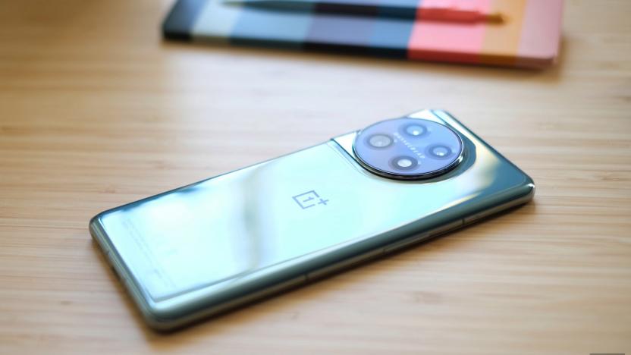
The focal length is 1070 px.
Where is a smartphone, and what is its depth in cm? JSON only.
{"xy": [305, 216], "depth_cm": 37.1}
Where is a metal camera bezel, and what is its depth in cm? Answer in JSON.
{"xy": [409, 175], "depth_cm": 38.6}
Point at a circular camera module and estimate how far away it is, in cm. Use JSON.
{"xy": [408, 149], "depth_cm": 40.0}
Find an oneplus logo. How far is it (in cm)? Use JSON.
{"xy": [309, 199], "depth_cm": 37.8}
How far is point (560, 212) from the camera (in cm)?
38.8
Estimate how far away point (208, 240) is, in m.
0.362
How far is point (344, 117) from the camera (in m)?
0.445
